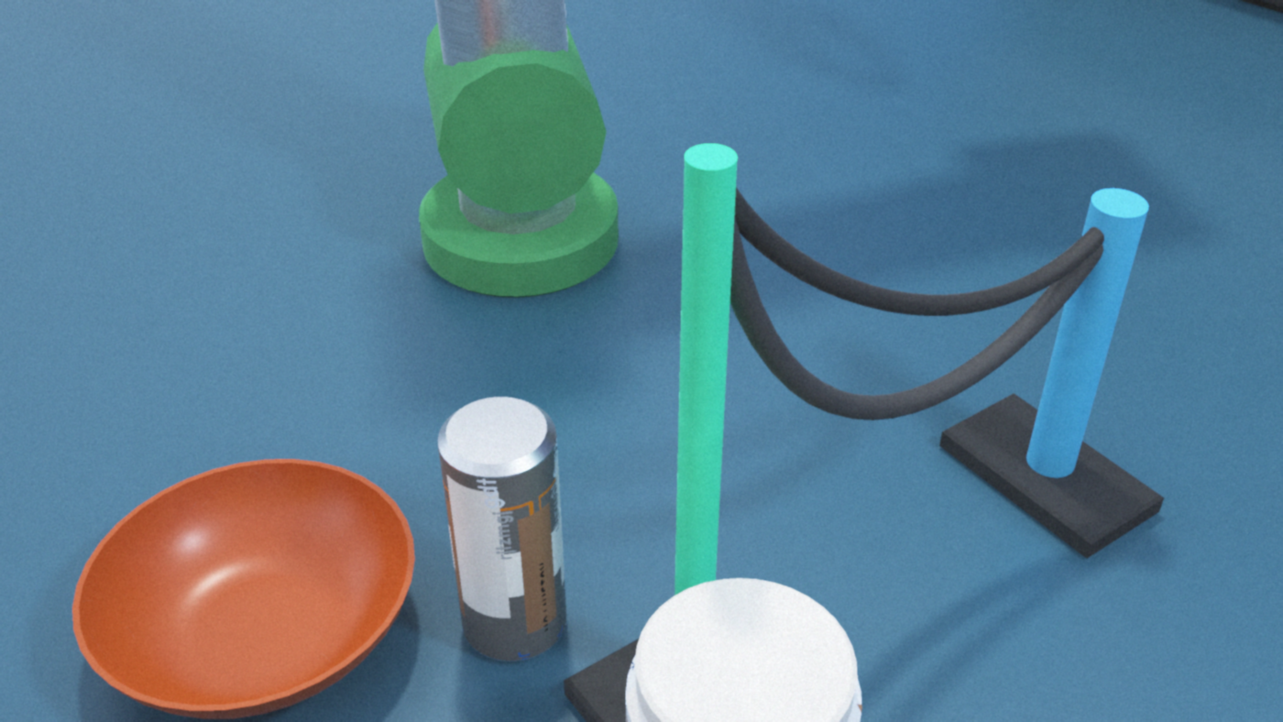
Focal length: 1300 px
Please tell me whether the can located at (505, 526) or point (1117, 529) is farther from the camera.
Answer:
Point (1117, 529).
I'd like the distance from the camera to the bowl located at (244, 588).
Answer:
~0.680m.
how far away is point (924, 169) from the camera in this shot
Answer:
~1.022m.
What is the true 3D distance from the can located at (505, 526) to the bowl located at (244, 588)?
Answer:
~0.181m.
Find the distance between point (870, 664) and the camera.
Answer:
~0.647m.
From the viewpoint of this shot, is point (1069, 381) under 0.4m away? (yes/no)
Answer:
No.
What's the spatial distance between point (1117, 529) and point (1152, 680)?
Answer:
~0.092m.
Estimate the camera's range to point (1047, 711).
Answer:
~0.625m.
